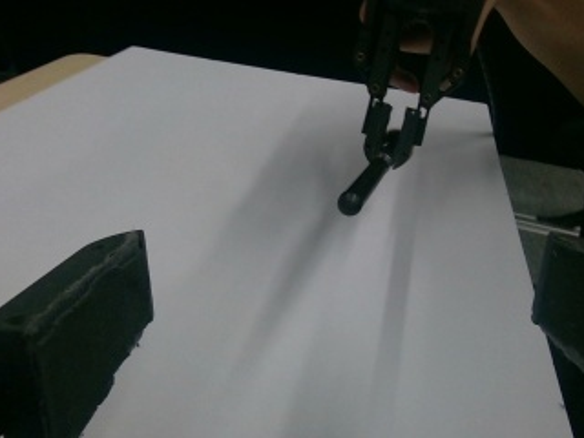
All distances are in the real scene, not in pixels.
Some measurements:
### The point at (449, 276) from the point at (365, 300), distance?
2.6 inches

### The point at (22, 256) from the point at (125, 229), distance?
2.5 inches

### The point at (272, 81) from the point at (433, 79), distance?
12.0 inches

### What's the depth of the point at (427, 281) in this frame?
10.5 inches

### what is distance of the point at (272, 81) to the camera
20.0 inches

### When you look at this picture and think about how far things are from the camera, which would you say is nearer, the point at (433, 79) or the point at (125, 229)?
the point at (433, 79)

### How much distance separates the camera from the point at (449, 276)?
10.7 inches

